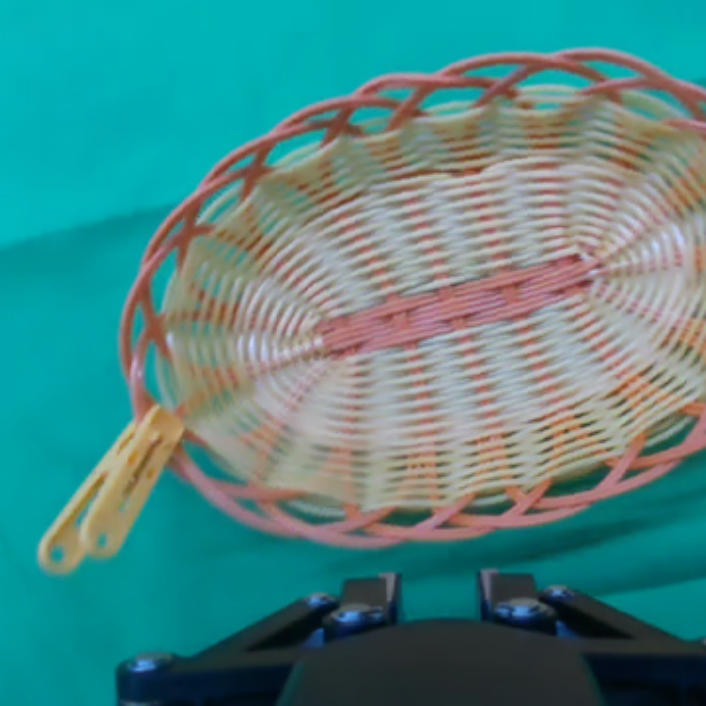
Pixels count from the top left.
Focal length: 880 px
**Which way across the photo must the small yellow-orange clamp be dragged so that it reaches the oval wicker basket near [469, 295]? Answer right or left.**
Right.

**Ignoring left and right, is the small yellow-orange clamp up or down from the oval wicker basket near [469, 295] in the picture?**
Down.

